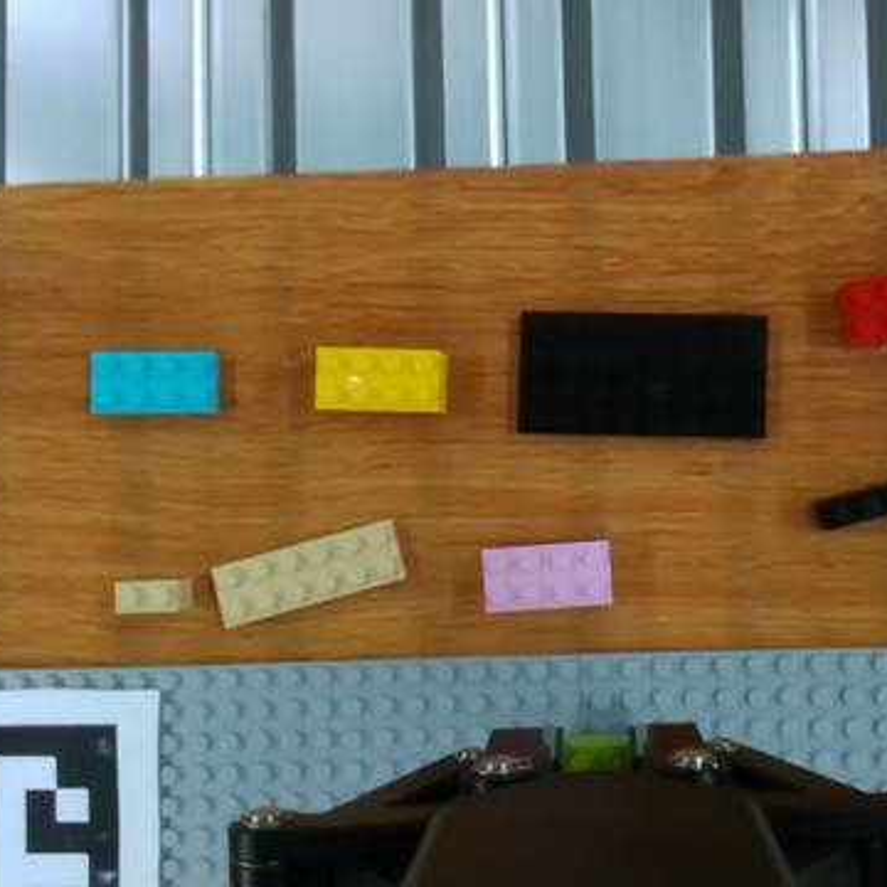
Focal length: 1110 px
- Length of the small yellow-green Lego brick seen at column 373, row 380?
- Estimated 3.2cm.
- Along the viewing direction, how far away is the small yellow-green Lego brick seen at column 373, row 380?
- About 27.6cm.
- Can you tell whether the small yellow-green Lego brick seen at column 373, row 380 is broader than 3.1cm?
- No
